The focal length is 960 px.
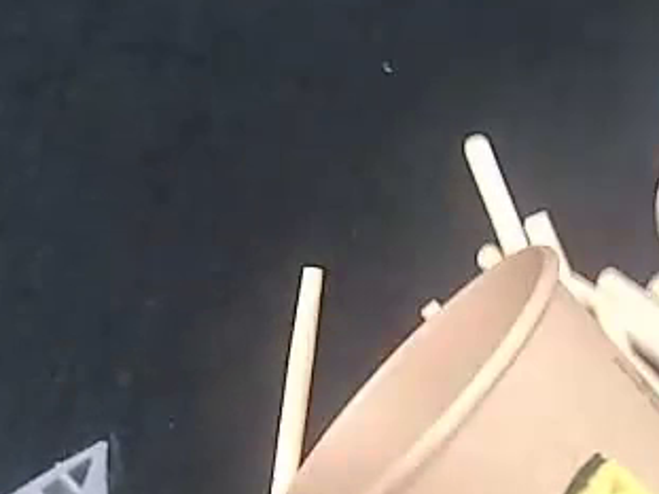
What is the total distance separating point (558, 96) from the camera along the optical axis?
23.9 centimetres

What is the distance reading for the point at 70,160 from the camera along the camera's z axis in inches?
8.63

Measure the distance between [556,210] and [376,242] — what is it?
1.70 inches

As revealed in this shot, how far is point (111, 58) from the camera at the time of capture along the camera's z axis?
224mm

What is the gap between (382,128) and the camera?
232 mm

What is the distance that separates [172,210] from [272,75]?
1.56 inches

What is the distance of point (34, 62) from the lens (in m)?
0.222

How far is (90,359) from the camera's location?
0.698 feet

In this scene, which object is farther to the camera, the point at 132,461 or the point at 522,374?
the point at 132,461

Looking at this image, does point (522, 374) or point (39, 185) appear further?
point (39, 185)

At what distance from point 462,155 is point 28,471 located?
4.88 inches

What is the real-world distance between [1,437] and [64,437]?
1.4 centimetres

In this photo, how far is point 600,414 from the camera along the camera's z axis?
150 millimetres

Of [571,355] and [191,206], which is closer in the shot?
[571,355]

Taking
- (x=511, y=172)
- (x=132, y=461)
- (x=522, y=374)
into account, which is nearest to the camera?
(x=522, y=374)

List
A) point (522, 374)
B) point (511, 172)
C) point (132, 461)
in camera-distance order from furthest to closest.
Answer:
point (511, 172) > point (132, 461) > point (522, 374)

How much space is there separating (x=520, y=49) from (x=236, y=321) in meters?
0.093

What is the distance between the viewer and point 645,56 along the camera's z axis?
0.801 ft

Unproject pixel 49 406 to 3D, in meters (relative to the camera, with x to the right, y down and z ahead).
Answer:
(-0.063, 0.036, 0.210)

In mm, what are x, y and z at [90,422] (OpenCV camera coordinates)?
(-54, 39, 211)

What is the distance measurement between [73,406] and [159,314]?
0.029 m

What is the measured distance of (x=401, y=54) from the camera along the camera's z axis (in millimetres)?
235

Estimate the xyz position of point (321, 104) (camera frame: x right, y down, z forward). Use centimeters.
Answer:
(-0.2, -3.3, 23.0)
